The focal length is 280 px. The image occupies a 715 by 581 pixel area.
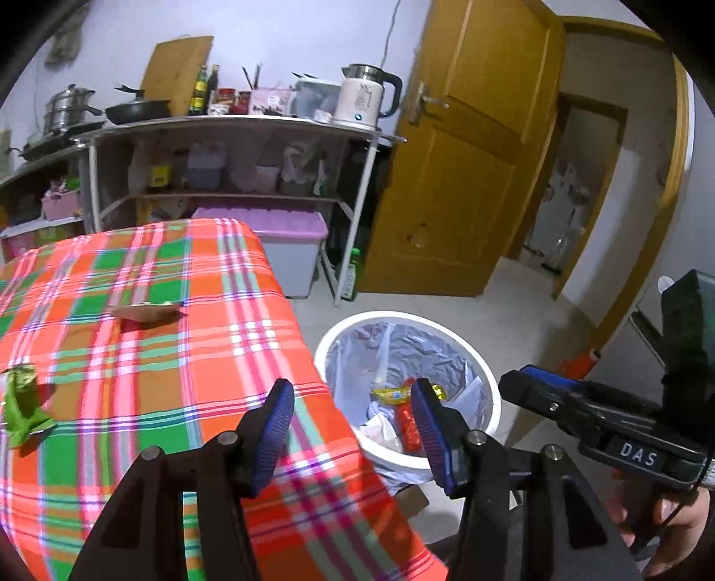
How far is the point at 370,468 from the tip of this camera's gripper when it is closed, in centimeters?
9.6

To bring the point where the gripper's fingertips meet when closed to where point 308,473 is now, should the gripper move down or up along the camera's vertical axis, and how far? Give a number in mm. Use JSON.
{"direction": "down", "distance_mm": 74}

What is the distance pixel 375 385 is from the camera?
47.3 cm

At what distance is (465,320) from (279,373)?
1.293 metres

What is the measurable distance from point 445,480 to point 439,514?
73.1 centimetres

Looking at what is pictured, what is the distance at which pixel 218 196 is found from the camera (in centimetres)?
101.7

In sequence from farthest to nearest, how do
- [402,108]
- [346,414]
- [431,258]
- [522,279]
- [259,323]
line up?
[522,279]
[431,258]
[402,108]
[346,414]
[259,323]

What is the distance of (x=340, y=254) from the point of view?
126.0cm

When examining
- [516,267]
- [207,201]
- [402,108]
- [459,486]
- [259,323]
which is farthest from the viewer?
[516,267]

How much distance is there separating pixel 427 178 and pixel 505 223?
1.917 ft

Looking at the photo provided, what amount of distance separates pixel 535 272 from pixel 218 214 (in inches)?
114.22

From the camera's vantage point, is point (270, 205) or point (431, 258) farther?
point (431, 258)

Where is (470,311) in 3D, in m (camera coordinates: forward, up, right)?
(1.422, 0.004, 0.641)

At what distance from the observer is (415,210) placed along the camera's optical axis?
1098 mm

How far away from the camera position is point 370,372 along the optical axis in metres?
0.455

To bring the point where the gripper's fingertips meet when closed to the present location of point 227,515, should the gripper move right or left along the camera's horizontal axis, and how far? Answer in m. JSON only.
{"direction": "left", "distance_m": 0.029}

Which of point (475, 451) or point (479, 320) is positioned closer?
point (475, 451)

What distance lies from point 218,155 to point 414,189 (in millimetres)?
828

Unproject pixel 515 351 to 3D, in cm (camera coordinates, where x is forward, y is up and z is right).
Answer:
(122.7, -20.2, 82.2)

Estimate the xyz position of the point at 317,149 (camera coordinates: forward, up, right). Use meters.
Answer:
(1.015, 0.696, -0.156)

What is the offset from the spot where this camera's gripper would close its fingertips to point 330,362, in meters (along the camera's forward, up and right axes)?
(0.216, -0.029, -0.031)

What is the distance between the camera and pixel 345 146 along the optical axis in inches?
43.83

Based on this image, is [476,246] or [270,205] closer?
[270,205]

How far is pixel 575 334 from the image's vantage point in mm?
1571

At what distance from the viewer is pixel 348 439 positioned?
193 mm

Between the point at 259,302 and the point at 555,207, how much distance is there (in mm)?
3384

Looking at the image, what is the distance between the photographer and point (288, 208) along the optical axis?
3.635 feet
